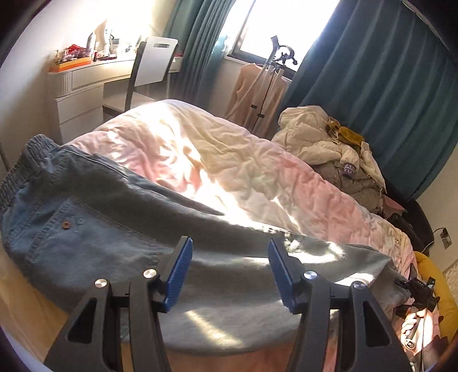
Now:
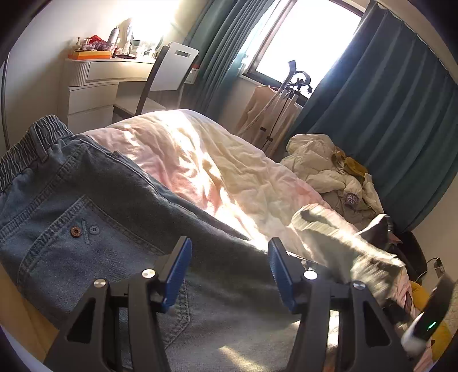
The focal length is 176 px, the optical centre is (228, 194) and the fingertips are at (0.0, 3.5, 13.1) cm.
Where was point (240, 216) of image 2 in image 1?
[220, 195]
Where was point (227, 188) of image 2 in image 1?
[207, 169]
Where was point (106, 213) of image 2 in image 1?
[91, 207]
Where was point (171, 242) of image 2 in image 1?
[146, 224]
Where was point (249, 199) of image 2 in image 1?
[230, 176]
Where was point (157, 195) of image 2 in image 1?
[131, 185]
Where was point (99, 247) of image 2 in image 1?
[85, 233]
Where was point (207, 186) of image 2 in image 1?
[187, 170]
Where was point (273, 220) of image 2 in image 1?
[256, 195]
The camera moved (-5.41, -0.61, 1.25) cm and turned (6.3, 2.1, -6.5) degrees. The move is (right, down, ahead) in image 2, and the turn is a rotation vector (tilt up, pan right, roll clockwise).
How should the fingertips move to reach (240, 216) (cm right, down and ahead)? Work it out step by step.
Same point in image 1: (220, 195)
Lens distortion: small
With the camera's turn undone = (220, 195) rotated by (-6.3, -2.1, 6.5) degrees = (212, 213)
Disparity in x = 212 - 240 = -28 px
Pixels from centre = 212 - 228 = -16 px
Depth = (focal length · move right - pixels from centre · move ahead) / disparity = (176 · (-5.41) - (-16) · 1.25) / (-28) = (-952.16 - (-20)) / (-28) = -932.16 / (-28) = 33.3 cm
Right of the camera ≈ 2.1 cm
Down from the camera ≈ 4.2 cm
Offset = (right, down, depth) - fingertips = (2.1, 4.2, 33.3) - (0.0, 3.5, 13.1) = (2.1, 0.7, 20.2) cm
Would the fingertips close on that exact spot? no
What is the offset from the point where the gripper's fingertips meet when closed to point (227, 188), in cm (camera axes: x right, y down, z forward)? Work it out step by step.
Same point in image 1: (207, 169)
Lens distortion: small
With the camera's turn undone = (207, 169) rotated by (-6.3, -2.1, 6.5) degrees = (203, 186)
Disparity in x = 203 - 227 = -24 px
Pixels from centre = 203 - 228 = -25 px
Depth = (focal length · move right - pixels from centre · move ahead) / disparity = (176 · (-5.41) - (-25) · 1.25) / (-24) = (-952.16 - (-31.25)) / (-24) = -920.91 / (-24) = 38.4 cm
Right of the camera = (x - centre x) · depth / focal length = (227 - 228) · 38.4 / 176 = -0.2 cm
Down from the camera = (y - centre y) · depth / focal length = (188 - 194) · 38.4 / 176 = -1.3 cm
Offset = (right, down, depth) - fingertips = (-0.2, -1.3, 38.4) - (0.0, 3.5, 13.1) = (-0.2, -4.8, 25.3) cm
Would the fingertips close on that exact spot? no
